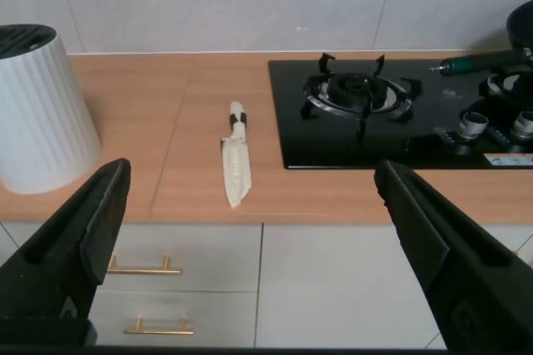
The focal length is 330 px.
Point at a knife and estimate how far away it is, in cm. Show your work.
Position in the image: (235, 169)
Opposite edges: (222, 155), (249, 153)
Size in the image = sqrt((249 - 222)^2 + (155 - 153)^2) = 27 px
Physical size: about 4.2 cm
Distance from the camera = focal length * physical size / size in the image = 330 * 4.2 / 27 = 51.3 cm
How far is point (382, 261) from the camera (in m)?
0.564
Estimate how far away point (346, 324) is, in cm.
75.6
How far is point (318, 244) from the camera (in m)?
0.522
